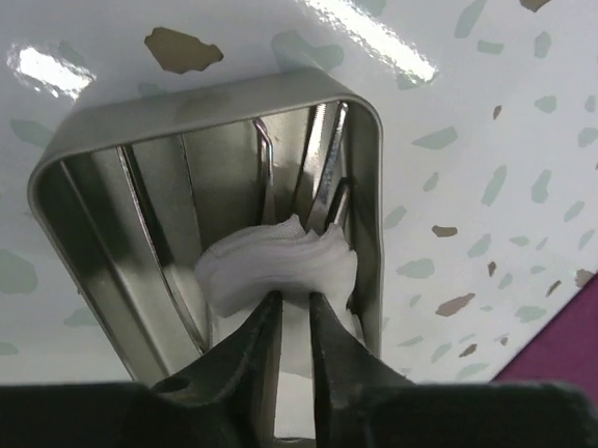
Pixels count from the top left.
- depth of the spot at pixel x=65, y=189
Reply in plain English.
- Relative to the camera, the spot at pixel x=65, y=189 sits at a depth of 11.6 centimetres.
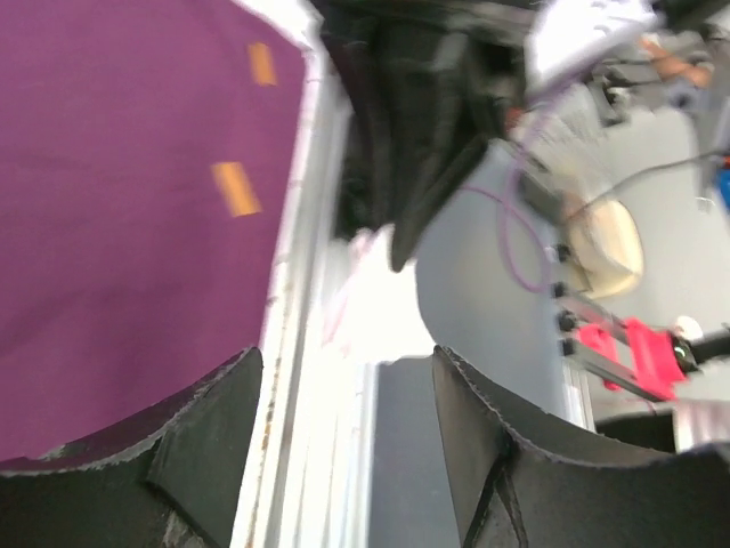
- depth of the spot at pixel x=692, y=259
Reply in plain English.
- Relative to the camera, the spot at pixel x=692, y=259 sits at a depth of 218.5 centimetres.
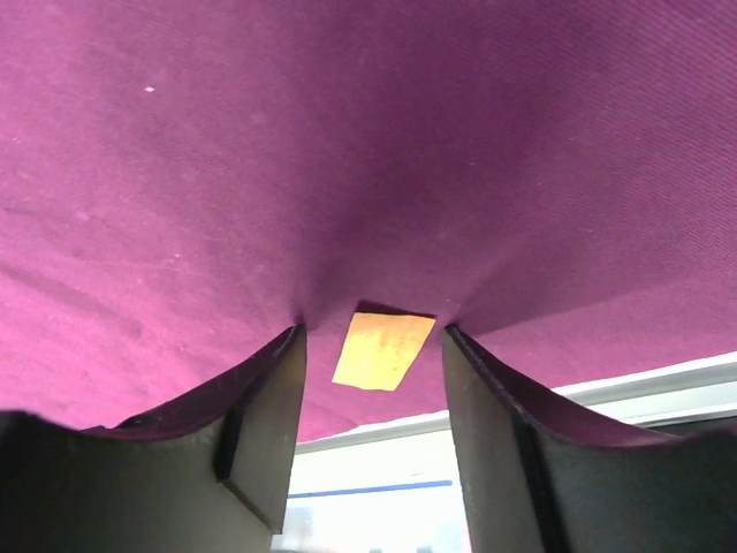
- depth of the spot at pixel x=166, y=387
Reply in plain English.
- Relative to the camera, the spot at pixel x=166, y=387 sits at a depth of 20.0 centimetres.
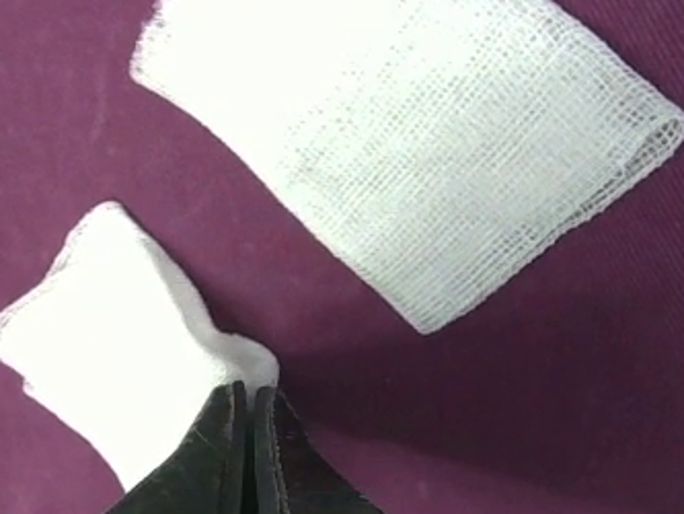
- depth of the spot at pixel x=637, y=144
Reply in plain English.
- Relative to the camera, the spot at pixel x=637, y=144 sits at a depth of 10.7 centimetres.
